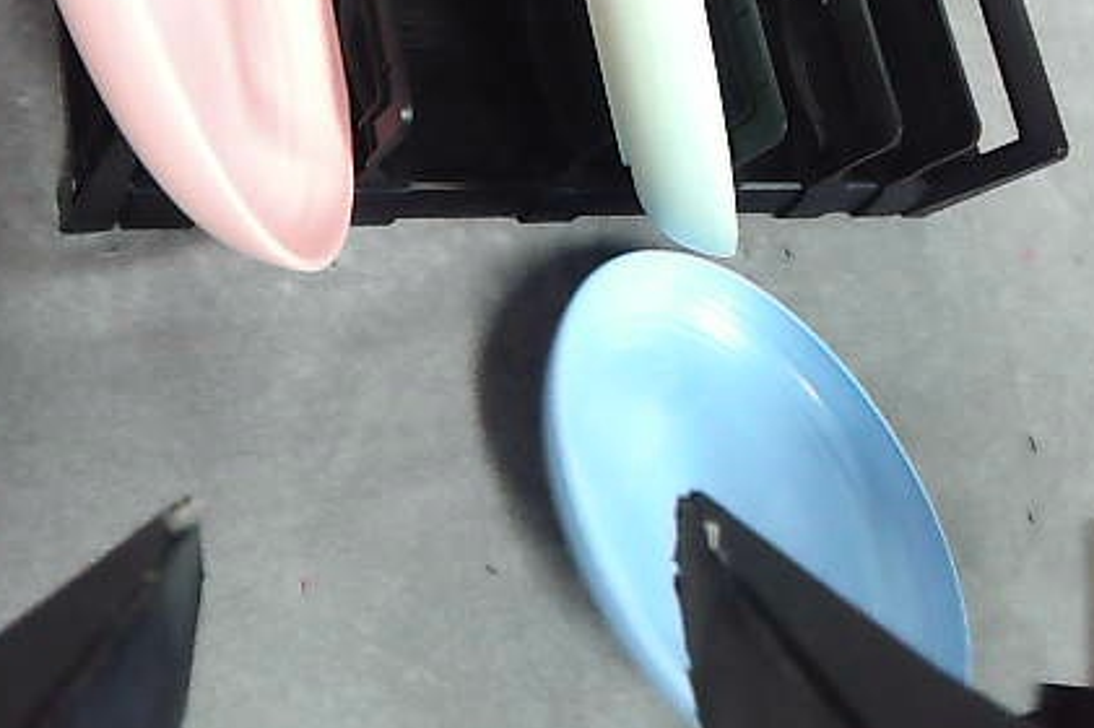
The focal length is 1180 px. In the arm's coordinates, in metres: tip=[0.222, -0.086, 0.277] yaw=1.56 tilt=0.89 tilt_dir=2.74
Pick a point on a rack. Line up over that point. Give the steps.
Rack: at (450, 68)
Where the gripper would land: (60, 714)
Gap right in the image ≈ 0.111 m
Gap up in the image ≈ 0.234 m
Image right, in the arm's axes = (cos(yaw), sin(yaw)) = (cos(1.56), sin(1.56)) = (0.011, 1.000)
Image up, in the arm's axes = (-sin(yaw), cos(yaw)) = (-1.000, 0.011)
Move = gap right · image right + gap up · image up = 0.111 · (0.011, 1.000) + 0.234 · (-1.000, 0.011) = (-0.233, 0.114) m
Target = tip + move = (0.222, -0.086) + (-0.233, 0.114) = (-0.011, 0.028) m
Length of the move = √((-0.233)² + 0.114²) = 0.259 m
Lined up already (within 0.02 m)? 0.259 ≥ 0.02, so no
